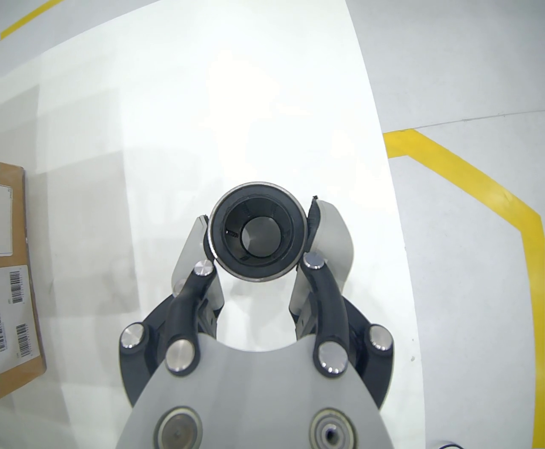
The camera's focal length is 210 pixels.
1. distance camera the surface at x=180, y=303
7.6 centimeters
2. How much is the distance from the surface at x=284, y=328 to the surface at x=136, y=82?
27.6 centimeters
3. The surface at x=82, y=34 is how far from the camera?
21.1 centimeters
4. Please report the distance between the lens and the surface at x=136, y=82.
19.7 centimeters
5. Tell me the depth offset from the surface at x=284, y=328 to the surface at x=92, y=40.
4.0 centimeters
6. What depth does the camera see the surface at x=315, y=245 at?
9.0 centimeters
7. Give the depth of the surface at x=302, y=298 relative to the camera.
8.8 centimeters
